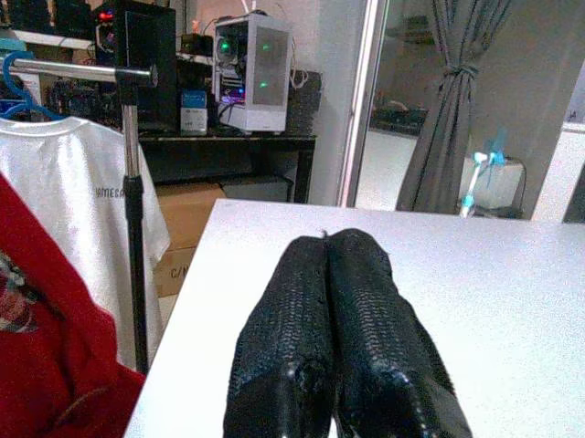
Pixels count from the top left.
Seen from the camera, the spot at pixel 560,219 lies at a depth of 0.93 m.
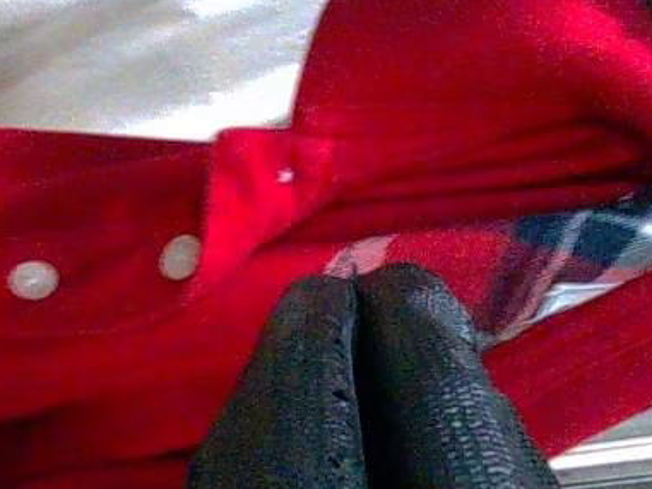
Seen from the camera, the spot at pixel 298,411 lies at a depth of 0.06 m.
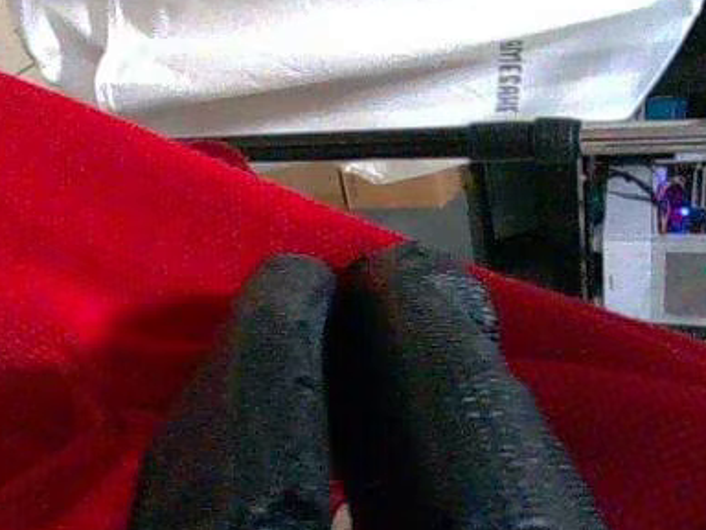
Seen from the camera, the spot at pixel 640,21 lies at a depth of 0.57 m.
